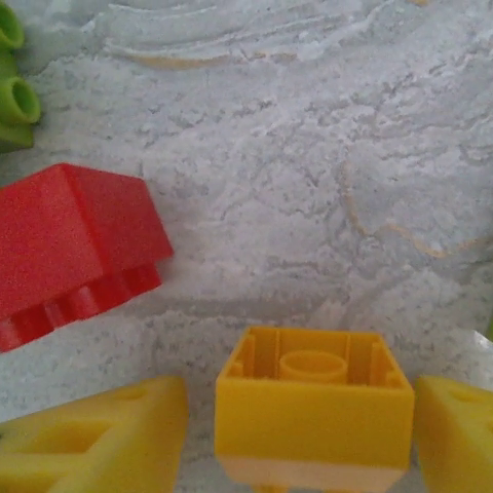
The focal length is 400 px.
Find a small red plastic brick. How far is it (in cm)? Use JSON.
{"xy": [65, 243], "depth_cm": 6.3}
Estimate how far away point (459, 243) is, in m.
0.09
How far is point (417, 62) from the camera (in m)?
0.09
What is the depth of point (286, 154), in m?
0.09
